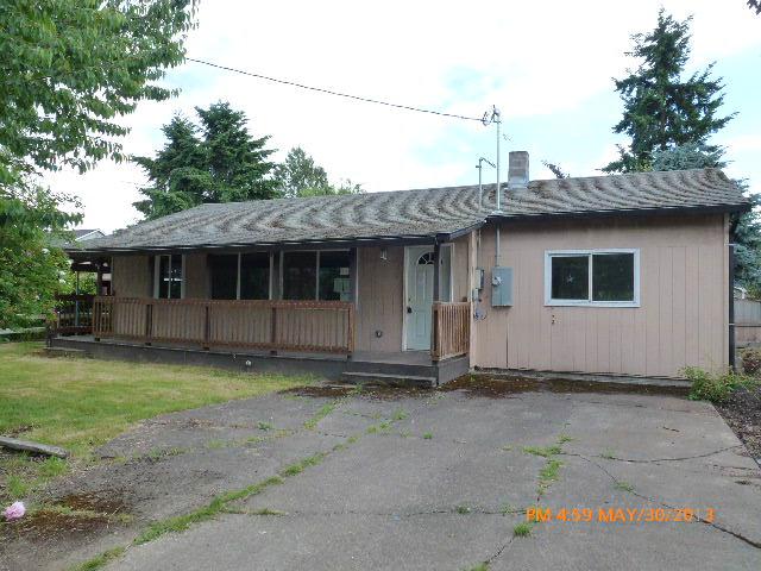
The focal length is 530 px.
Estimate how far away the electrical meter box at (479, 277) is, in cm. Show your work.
Edge pixels: (480, 267), (478, 290)
Real span ≈ 44.3 cm
Apparent span = √((480 − 478)² + (290 − 267)²) = 23 px
Depth = focal length × real span ÷ apparent span = 530 × 44.3 ÷ 23 = 1020.8 cm
